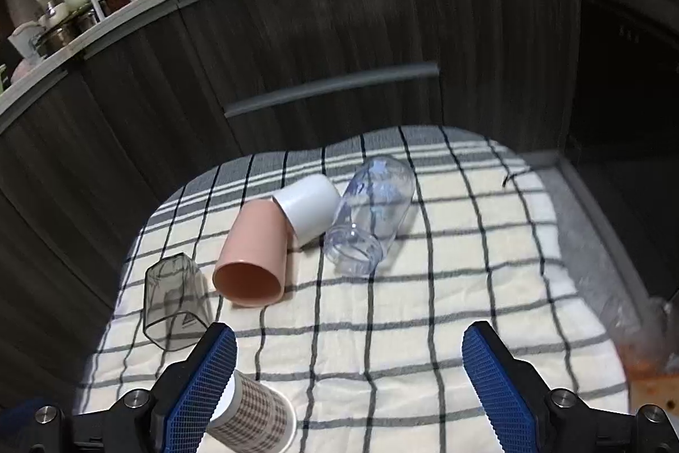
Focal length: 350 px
<question>Width of the pink cup greater than 1.2 inches?</question>
<answer>yes</answer>
<question>How long is the pink cup? (Unit: inches)</question>
<answer>4.7 inches</answer>
<question>Tell me the distance from the viewpoint to the pink cup. (Unit: inches)</question>
<answer>14.7 inches</answer>
